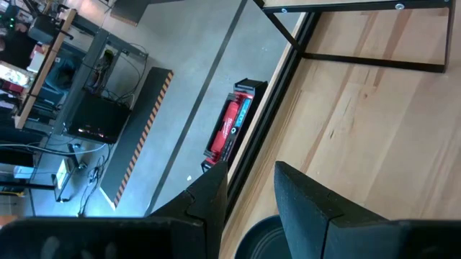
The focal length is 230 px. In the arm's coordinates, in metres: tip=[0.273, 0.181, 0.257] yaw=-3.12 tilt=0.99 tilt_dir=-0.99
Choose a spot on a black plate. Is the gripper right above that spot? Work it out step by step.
Black plate: pixel (263, 244)
Where the gripper would land: (371, 214)
Offset right in the image ≈ -0.154 m
Offset up in the image ≈ -0.036 m
Image right, in the arm's axes = (cos(yaw), sin(yaw)) = (cos(-3.12), sin(-3.12)) = (-1.000, -0.022)
Image up, in the arm's axes = (-sin(yaw), cos(yaw)) = (0.022, -1.000)
Move = offset right × image right + offset up × image up = -0.154 × (-1.000, -0.022) + (-0.036) × (0.022, -1.000) = (0.153, 0.039) m
New position = tip + move = (0.273, 0.181) + (0.153, 0.039) = (0.426, 0.220) m
Length of the move = √(0.153² + 0.039²) = 0.158 m
Lined up (within 0.02 m)? 0.158 ≥ 0.02, so no
